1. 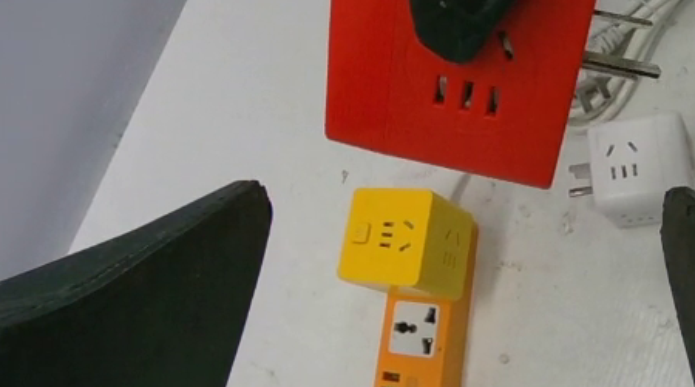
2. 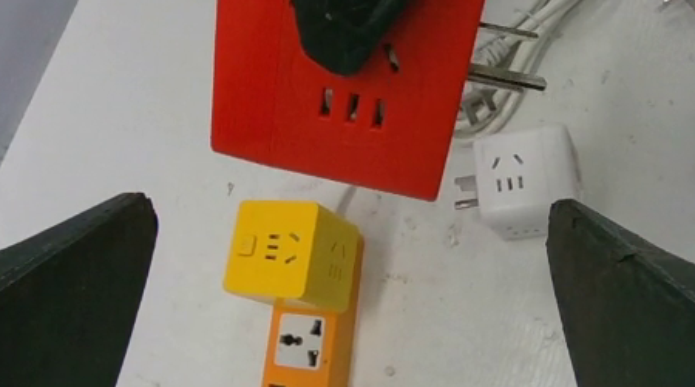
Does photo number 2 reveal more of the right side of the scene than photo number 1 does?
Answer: yes
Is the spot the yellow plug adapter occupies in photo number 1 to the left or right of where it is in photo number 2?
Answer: right
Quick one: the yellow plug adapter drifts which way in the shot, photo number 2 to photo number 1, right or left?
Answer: right
